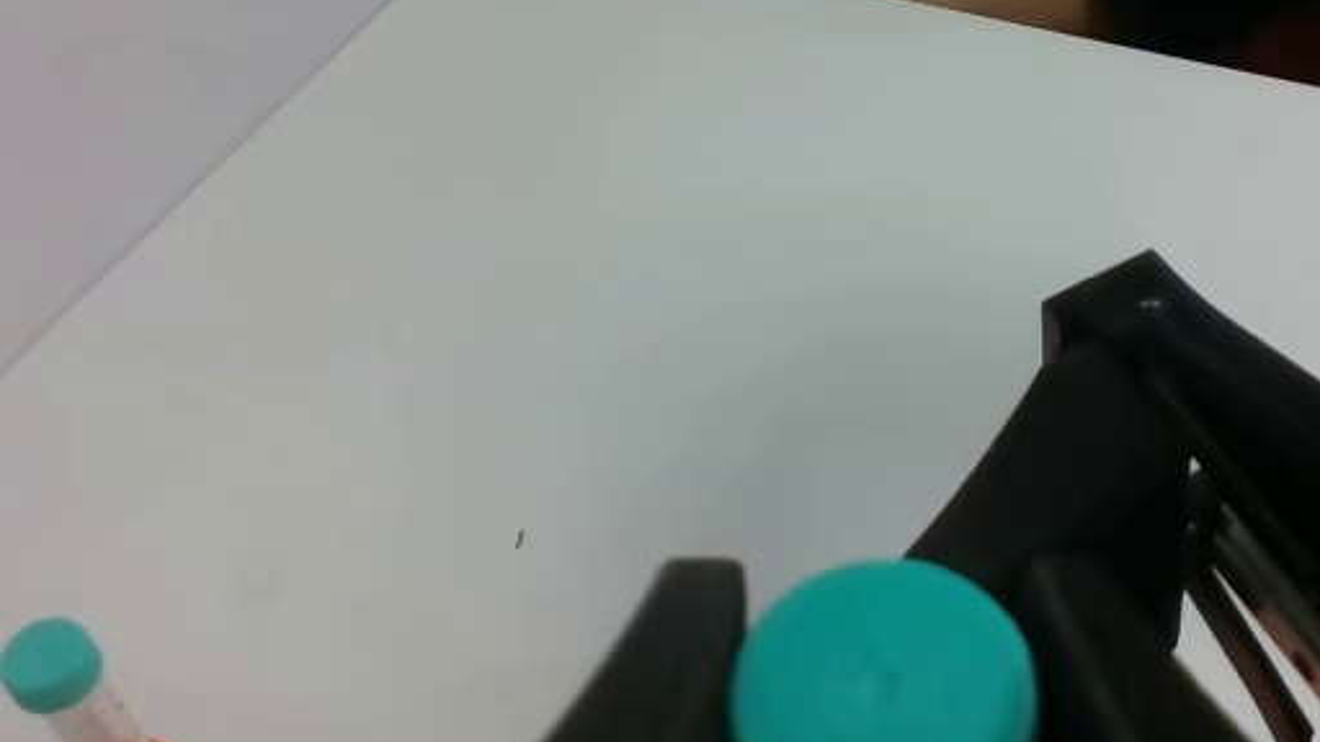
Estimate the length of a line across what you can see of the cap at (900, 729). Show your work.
Actual size: about 1.9 cm
Opposite edges: (730, 729), (1037, 729)
Size in the image = 1037 - 730 = 307 px
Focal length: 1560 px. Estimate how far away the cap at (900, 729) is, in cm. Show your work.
Distance from the camera = focal length * actual size / size in the image = 1560 * 1.9 / 307 = 9.7 cm
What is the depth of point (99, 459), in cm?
54.8
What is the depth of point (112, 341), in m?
0.585
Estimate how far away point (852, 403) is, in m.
0.559
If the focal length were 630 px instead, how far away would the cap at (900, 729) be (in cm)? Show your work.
Distance from the camera = focal length * actual size / size in the image = 630 * 1.9 / 307 = 3.9 cm
